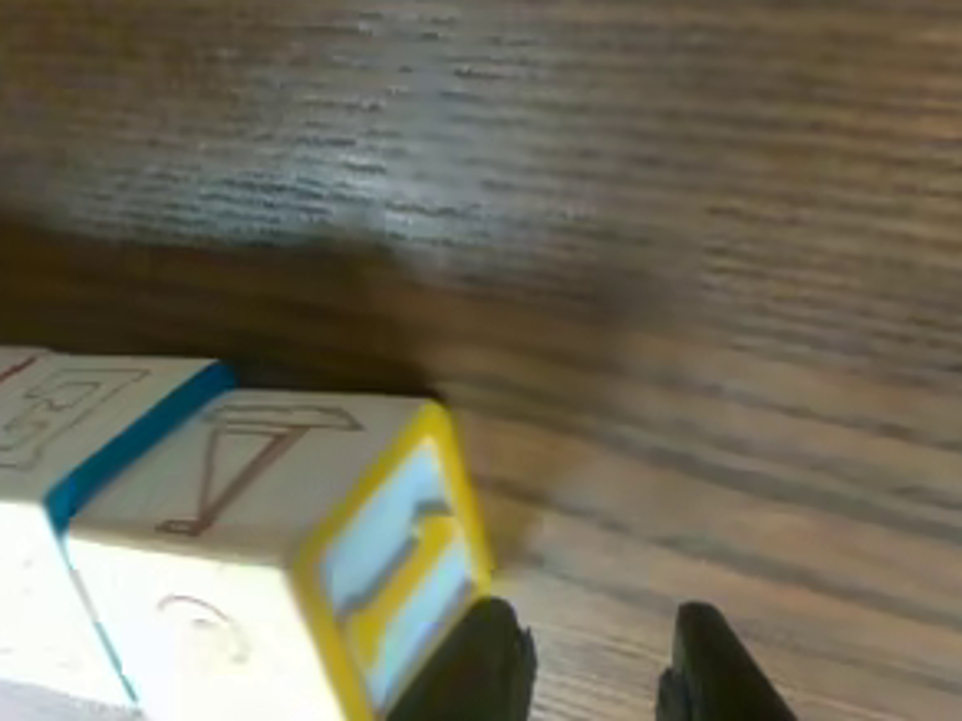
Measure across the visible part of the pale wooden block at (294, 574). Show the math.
Actual size ≈ 4.2 cm
Edges: (118, 660), (468, 491)
Apparent size = √((468 − 118)² + (660 − 491)²) = 389 px
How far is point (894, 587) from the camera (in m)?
0.112
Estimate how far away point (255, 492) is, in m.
0.111
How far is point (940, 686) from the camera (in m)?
0.115
